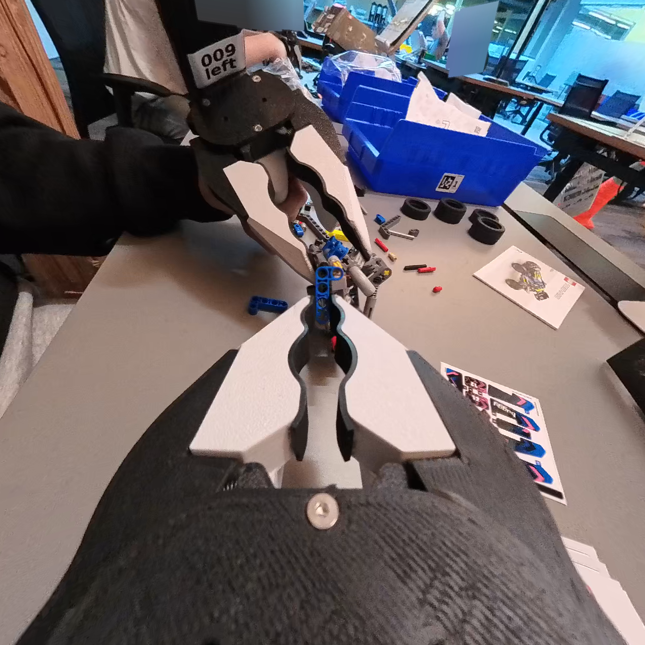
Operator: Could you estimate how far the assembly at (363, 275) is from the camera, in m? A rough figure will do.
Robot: 0.17
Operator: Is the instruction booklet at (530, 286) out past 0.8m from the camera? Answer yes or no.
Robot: No.
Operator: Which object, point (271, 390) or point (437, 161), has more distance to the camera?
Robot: point (437, 161)
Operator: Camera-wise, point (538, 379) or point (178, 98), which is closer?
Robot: point (538, 379)
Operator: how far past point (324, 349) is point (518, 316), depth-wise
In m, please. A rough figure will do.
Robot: 0.08
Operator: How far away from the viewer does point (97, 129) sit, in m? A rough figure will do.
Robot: 1.12
